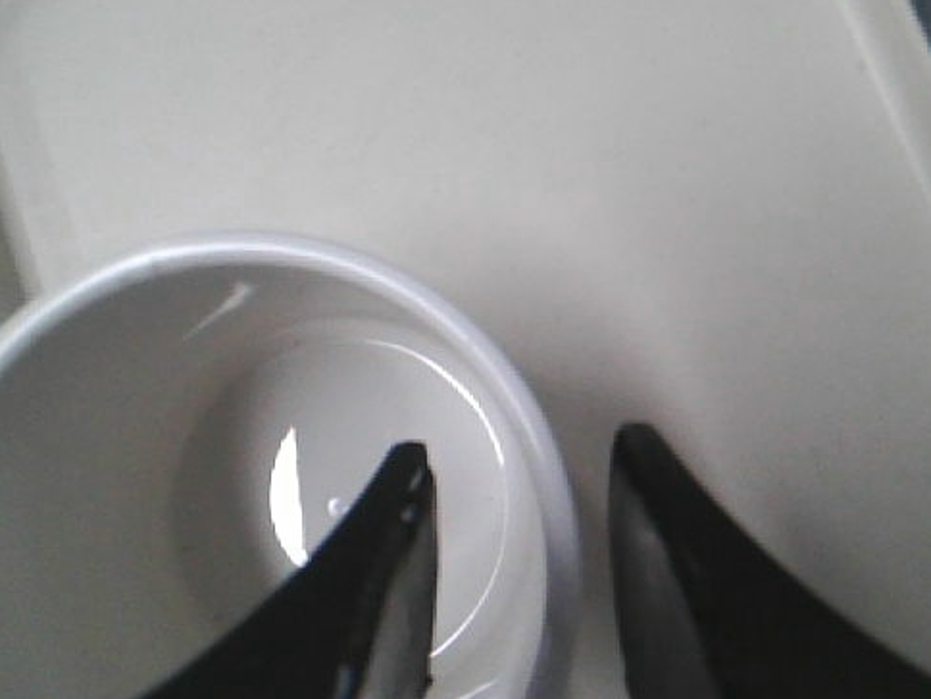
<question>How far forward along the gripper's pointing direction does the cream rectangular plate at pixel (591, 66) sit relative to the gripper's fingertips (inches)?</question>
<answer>Around 5.3 in</answer>
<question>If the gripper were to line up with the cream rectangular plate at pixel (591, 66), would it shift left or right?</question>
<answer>Right</answer>
